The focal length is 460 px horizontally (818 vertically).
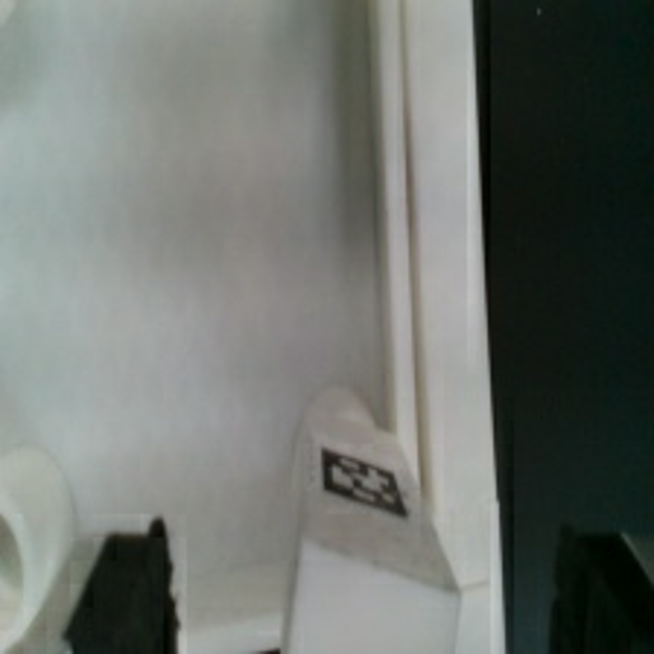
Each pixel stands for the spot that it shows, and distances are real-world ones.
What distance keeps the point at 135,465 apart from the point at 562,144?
0.17 meters

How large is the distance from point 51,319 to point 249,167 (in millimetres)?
77

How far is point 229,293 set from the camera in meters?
0.17

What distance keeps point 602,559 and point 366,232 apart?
4.10 inches

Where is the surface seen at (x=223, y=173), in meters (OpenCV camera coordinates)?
(-0.038, -0.030, 0.164)

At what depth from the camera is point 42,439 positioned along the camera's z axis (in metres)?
0.17

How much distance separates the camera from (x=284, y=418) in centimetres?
17.0

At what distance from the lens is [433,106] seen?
0.14m

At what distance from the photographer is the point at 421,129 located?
13.9 centimetres

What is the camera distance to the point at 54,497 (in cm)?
16.4

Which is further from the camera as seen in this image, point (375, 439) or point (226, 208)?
point (226, 208)

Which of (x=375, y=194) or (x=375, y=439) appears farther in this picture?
(x=375, y=194)

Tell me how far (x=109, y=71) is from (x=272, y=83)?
56mm

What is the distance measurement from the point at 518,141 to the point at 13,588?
19.9 centimetres

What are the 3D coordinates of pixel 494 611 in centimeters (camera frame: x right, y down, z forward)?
(5.3, 5.3, 15.0)

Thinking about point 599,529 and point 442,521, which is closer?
point 442,521

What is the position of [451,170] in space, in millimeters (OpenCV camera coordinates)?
(36, -26, 139)

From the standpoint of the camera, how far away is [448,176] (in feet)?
0.46

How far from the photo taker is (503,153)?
168 mm

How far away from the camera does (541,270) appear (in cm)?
17.1

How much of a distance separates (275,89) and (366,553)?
0.10m
